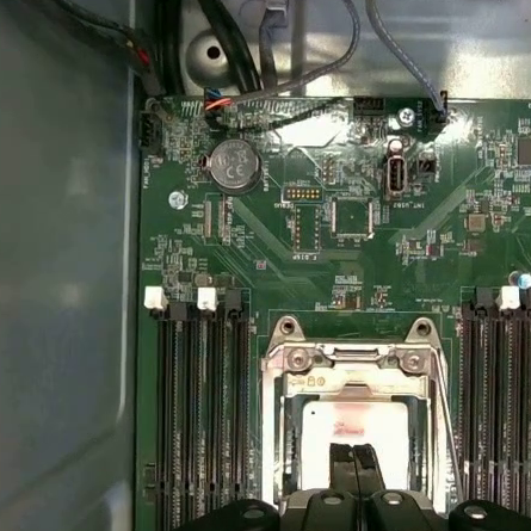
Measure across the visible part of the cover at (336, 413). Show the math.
Physical size ≈ 7.7 cm
Endpoints: (261, 413), (449, 414)
Size in the image = √((449 - 261)² + (414 - 413)²) = 188 px
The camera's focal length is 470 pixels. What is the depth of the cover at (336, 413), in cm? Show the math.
Depth = focal length · physical size / size in the image = 470 · 7.7 / 188 = 19.2 cm
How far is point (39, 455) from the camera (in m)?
0.14
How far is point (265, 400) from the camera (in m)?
0.19
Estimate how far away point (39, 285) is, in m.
0.14
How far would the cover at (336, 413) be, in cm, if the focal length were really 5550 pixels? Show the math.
Depth = focal length · physical size / size in the image = 5550 · 7.7 / 188 = 227.3 cm
